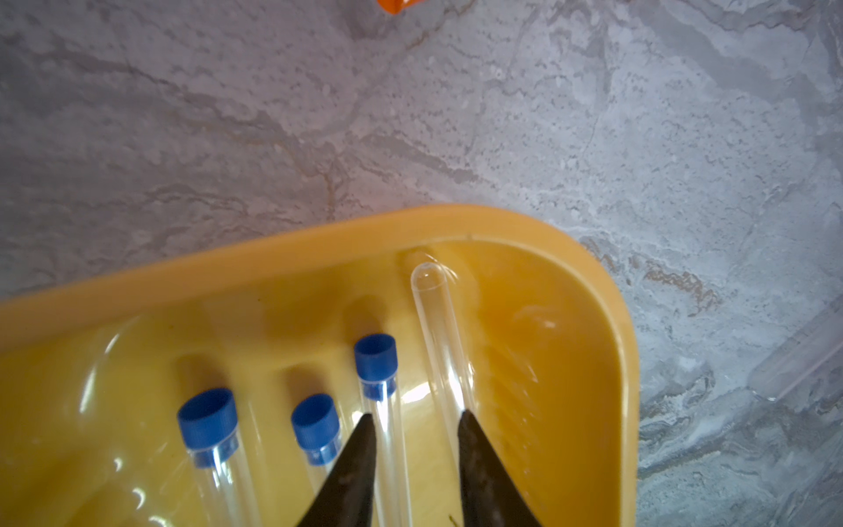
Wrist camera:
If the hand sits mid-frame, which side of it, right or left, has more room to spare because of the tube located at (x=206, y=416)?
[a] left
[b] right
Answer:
b
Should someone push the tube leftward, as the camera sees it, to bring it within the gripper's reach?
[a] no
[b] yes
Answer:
a
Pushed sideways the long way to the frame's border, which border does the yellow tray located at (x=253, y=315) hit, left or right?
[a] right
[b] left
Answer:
a
